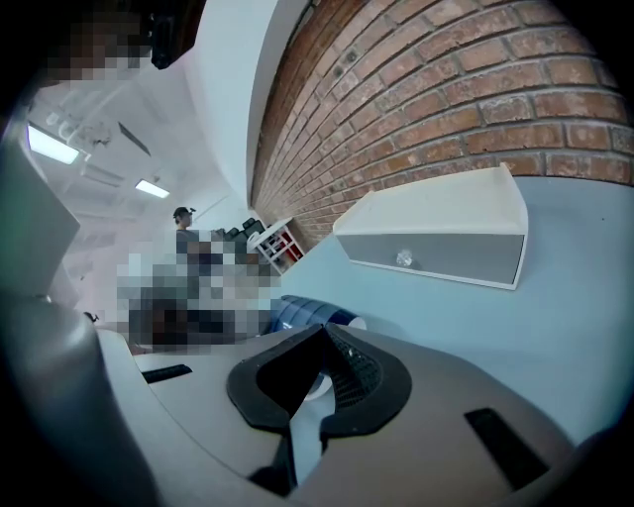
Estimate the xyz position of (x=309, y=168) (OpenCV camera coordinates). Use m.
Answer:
(-0.076, -0.461, 0.774)

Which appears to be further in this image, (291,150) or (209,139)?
(209,139)

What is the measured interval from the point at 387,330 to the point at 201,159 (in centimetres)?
467.4

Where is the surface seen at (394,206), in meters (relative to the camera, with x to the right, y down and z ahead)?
(0.102, -0.064, 0.197)

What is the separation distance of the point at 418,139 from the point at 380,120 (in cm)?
12.4

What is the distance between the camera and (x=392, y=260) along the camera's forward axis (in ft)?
0.62

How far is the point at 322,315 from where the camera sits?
130mm

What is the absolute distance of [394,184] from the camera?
0.46 meters

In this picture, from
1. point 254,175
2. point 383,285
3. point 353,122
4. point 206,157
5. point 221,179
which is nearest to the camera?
point 383,285

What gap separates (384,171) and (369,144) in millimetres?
106

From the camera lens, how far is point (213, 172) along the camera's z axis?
3341 millimetres

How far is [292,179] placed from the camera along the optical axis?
1.02 meters

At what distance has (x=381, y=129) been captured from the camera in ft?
1.17

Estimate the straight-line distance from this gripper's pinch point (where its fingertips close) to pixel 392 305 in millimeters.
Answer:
107

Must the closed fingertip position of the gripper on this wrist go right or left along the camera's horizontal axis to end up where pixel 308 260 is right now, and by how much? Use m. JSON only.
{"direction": "left", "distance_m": 0.033}

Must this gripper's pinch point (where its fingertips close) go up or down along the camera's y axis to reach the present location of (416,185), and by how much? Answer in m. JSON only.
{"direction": "up", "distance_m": 0.159}

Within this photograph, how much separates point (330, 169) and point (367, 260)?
583 mm

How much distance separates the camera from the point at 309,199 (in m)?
1.03

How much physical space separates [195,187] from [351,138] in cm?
479.3

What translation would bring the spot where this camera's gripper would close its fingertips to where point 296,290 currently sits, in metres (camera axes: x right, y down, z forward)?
(-0.050, 0.032, 0.207)

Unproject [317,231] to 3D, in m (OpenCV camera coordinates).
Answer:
(-0.051, -0.179, 1.320)

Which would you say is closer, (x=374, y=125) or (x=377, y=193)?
(x=377, y=193)

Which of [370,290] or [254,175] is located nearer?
[370,290]

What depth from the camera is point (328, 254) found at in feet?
1.20

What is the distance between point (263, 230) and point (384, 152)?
3353 mm

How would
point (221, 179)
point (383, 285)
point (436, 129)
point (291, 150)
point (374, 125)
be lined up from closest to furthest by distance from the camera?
point (383, 285) → point (436, 129) → point (374, 125) → point (291, 150) → point (221, 179)

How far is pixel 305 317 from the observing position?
0.433ft
